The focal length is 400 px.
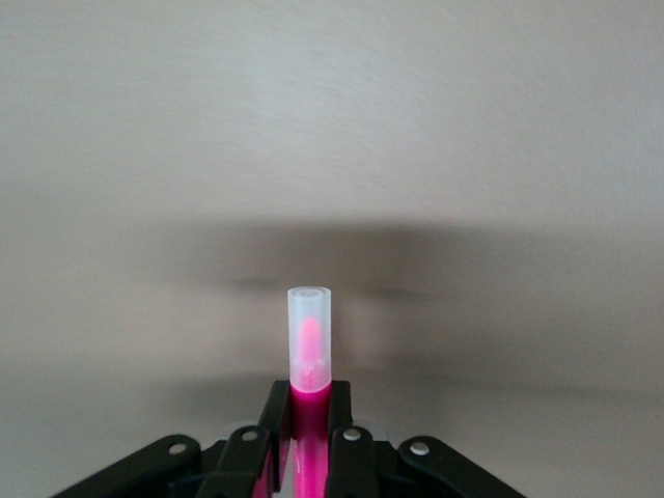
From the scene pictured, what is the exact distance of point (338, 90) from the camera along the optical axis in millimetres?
153

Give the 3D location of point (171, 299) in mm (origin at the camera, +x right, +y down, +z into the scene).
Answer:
(-72, 20, 176)

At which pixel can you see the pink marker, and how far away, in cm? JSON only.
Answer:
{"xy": [309, 343], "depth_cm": 14.3}

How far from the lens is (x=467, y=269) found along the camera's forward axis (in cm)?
16.9

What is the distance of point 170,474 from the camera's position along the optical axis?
0.103 m

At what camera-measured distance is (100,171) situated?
16.3 cm

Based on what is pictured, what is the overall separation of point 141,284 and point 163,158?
56 millimetres

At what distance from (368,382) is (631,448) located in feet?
0.425

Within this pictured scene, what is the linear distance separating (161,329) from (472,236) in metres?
0.141

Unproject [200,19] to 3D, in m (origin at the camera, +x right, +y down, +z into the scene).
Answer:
(-0.050, -0.087, 0.148)

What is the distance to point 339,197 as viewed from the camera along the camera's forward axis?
163 millimetres

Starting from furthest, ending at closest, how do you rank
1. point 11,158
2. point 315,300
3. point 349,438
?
1. point 11,158
2. point 315,300
3. point 349,438

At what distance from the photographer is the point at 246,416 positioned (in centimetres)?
18.9

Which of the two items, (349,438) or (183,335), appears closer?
(349,438)

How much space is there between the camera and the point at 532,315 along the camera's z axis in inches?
6.85

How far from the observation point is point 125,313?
0.178 metres

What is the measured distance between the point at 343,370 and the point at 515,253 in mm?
90
